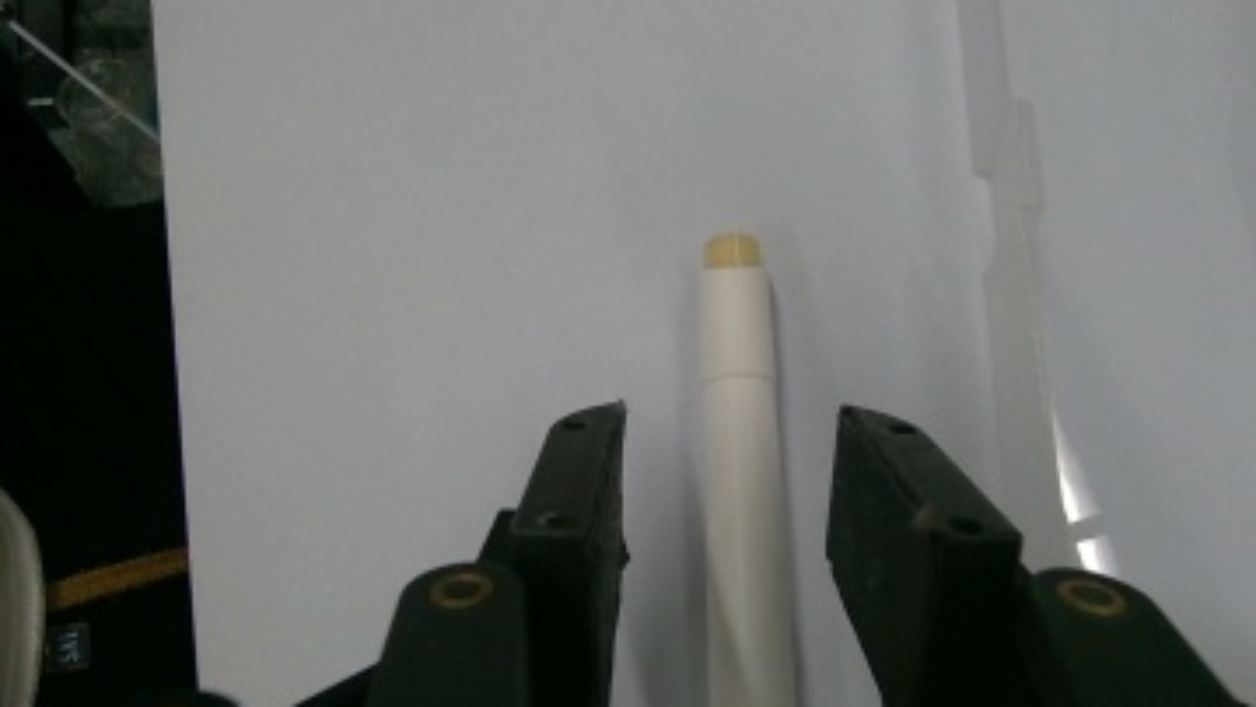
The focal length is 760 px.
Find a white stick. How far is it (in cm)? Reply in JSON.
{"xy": [750, 575], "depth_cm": 12.1}
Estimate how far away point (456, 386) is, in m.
0.141
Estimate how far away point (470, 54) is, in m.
0.169
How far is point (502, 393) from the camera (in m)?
0.140
